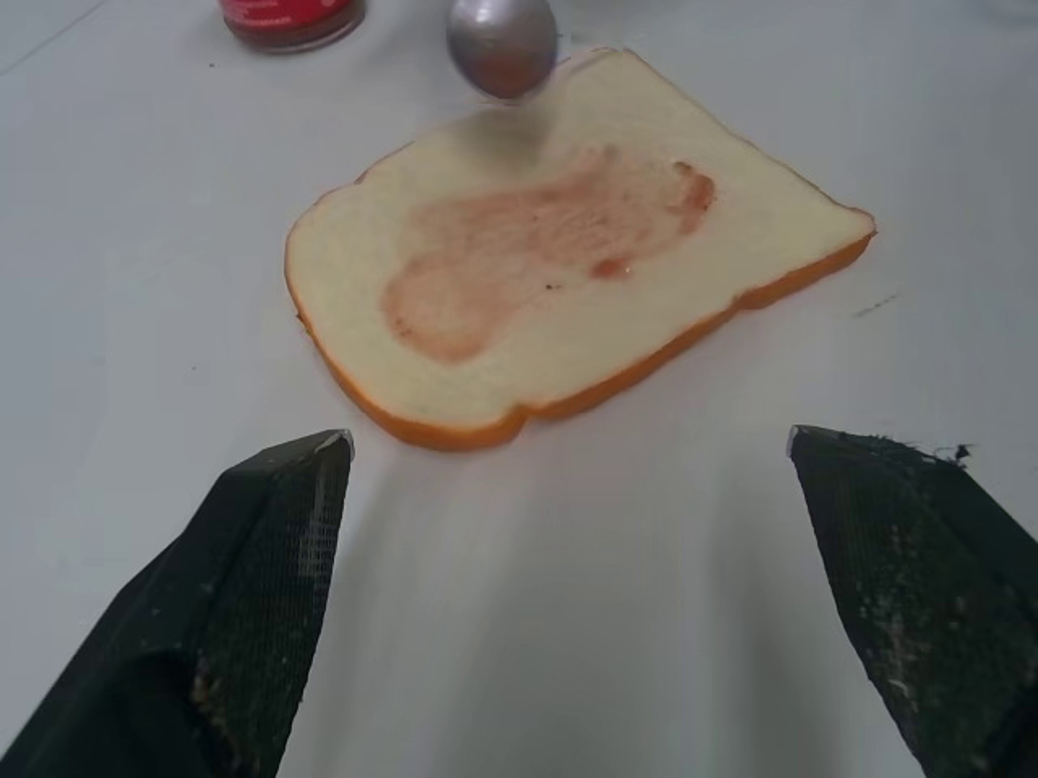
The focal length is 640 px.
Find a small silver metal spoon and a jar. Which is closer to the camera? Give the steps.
Small silver metal spoon: at (503, 41), depth ≈ 15.9 cm
Jar: at (271, 25), depth ≈ 24.7 cm
Depths: 15.9 < 24.7
Answer: small silver metal spoon
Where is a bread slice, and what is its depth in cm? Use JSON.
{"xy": [524, 260], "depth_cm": 17.3}
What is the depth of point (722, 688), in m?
0.119
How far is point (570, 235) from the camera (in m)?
0.175
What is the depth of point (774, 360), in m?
0.160
